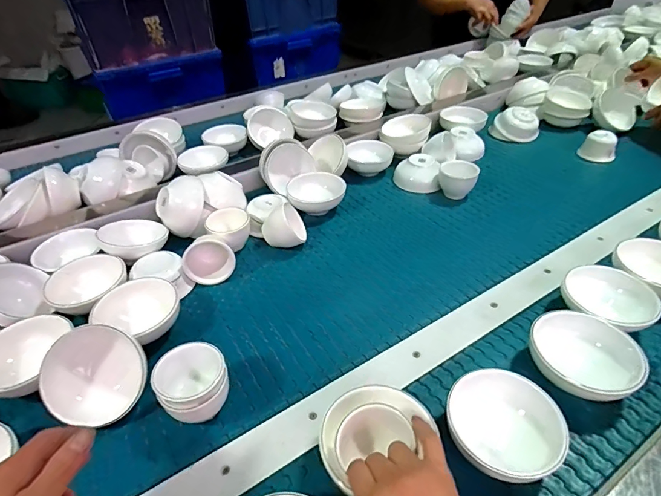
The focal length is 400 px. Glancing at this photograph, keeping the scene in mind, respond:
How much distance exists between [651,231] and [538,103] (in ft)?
1.84

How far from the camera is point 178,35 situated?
51.33 inches

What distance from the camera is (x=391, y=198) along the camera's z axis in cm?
83.6

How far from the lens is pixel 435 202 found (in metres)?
0.82

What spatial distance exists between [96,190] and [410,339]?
66.6cm

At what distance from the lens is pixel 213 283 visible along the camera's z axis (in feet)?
2.14

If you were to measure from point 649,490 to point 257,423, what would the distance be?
1.272ft

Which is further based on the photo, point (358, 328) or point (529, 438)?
point (358, 328)

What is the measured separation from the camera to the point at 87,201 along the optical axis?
2.568 ft

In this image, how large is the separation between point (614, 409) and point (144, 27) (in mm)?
1481

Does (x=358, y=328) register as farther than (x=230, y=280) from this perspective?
No

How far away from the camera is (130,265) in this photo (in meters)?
0.66

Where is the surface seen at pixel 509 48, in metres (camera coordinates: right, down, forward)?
(0.597, -0.667, 1.338)

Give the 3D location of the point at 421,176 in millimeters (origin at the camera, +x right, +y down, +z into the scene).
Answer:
(196, -154, 857)

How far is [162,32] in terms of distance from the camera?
1273mm

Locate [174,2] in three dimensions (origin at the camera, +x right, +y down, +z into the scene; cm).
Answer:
(-49.3, -77.5, 124.1)

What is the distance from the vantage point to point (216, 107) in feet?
3.92

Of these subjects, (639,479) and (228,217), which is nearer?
(639,479)

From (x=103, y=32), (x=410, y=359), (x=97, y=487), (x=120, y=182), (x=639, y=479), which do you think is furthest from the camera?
(x=103, y=32)

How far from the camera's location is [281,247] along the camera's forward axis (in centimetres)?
71.0

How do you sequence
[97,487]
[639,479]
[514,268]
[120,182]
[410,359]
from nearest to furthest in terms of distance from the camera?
1. [639,479]
2. [97,487]
3. [410,359]
4. [514,268]
5. [120,182]

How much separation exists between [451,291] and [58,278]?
2.018ft

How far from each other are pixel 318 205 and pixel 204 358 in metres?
0.40
